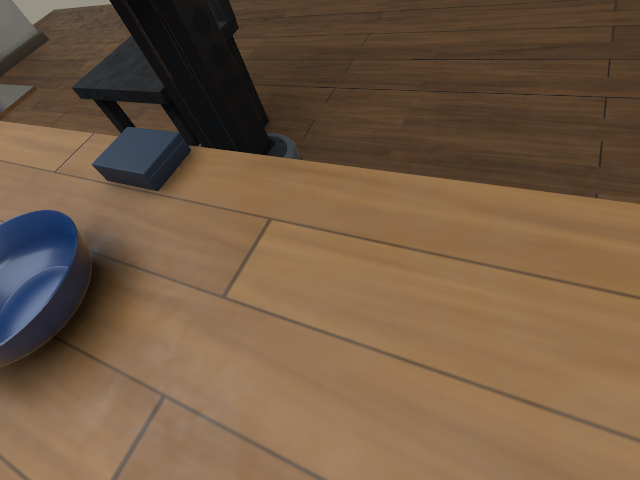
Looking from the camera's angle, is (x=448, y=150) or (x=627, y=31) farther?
(x=627, y=31)

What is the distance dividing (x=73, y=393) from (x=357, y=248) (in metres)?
0.269

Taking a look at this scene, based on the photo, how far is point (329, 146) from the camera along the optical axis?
1.616 m

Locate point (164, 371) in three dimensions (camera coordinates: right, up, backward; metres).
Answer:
(-0.126, -0.107, -0.310)

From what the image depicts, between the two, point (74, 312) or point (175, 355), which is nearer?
point (175, 355)

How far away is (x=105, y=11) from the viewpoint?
352.5 centimetres

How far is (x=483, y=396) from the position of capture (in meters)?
0.242

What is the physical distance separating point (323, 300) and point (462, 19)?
2124 mm

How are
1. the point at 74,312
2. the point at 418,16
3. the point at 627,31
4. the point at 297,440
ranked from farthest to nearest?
the point at 418,16 → the point at 627,31 → the point at 74,312 → the point at 297,440

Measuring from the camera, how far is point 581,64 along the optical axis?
1.522 m

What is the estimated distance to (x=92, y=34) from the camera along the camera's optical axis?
10.621 ft

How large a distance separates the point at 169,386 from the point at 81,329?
12.3 cm

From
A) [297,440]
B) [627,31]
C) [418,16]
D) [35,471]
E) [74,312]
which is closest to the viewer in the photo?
[297,440]

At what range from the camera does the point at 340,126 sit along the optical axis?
1.676 m

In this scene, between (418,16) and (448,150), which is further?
(418,16)

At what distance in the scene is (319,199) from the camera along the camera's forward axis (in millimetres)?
378

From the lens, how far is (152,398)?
0.979 feet

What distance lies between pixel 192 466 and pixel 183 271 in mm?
170

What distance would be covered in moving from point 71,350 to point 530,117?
5.189 feet

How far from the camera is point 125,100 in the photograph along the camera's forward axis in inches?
53.79

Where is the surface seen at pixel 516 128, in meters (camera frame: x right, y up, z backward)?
(0.727, 0.413, -1.410)

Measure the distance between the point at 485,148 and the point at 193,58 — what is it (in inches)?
40.36

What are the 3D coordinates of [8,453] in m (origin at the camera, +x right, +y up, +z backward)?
(-0.247, -0.169, -0.302)
